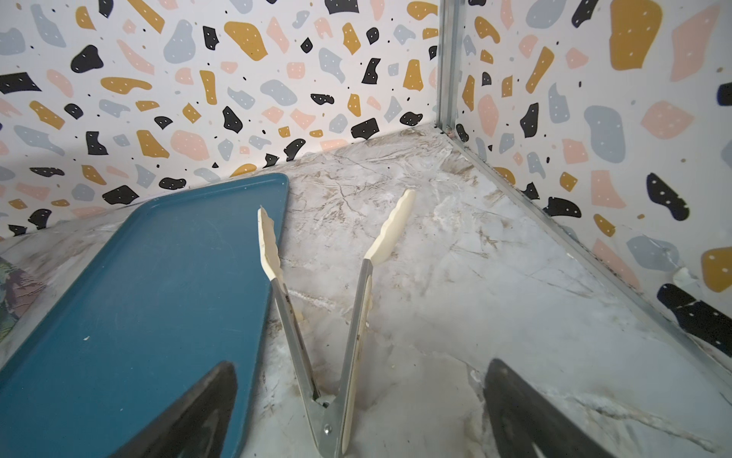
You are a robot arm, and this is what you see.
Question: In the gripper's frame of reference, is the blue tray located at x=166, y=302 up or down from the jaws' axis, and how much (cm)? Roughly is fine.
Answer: down 11

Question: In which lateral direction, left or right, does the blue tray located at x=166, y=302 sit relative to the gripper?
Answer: left

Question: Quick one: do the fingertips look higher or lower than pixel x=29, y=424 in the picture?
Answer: higher

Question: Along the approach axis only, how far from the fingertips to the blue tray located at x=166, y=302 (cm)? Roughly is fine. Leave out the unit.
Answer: 16

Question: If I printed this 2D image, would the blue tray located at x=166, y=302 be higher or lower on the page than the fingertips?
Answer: higher

